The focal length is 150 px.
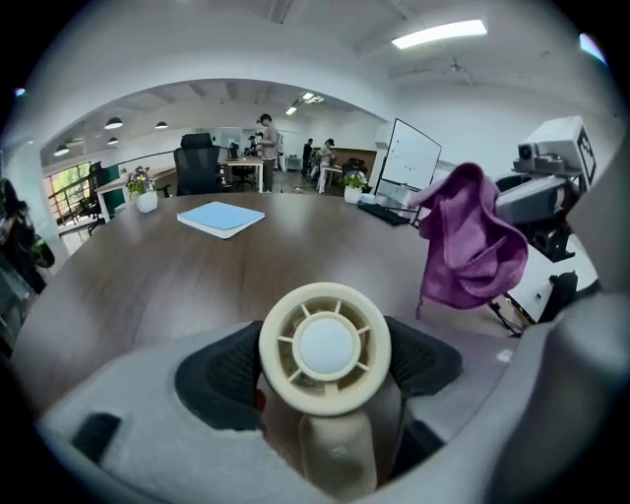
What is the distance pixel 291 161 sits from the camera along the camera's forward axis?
5421mm

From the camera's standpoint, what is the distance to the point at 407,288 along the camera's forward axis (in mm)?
245

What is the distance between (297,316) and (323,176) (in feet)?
13.677

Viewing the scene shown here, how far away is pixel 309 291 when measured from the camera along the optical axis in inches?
3.43

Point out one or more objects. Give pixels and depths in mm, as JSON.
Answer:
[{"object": "fan", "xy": [326, 346], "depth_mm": 67}]

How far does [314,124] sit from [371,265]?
6853mm

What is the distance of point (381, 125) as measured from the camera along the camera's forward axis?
281.2 cm

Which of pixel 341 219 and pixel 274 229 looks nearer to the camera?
pixel 274 229

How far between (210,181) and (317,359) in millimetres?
1881

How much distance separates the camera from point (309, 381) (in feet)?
0.196

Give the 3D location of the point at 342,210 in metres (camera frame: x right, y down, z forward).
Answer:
(0.084, -0.147, 0.560)

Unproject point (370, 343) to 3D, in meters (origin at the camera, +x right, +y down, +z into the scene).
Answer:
(0.027, 0.052, 0.071)

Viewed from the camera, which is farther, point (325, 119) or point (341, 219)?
point (325, 119)

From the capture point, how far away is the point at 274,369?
0.057 meters

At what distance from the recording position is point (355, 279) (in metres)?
0.252

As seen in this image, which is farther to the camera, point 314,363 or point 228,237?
point 228,237

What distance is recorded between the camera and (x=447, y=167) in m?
1.965

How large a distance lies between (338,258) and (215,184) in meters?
1.712
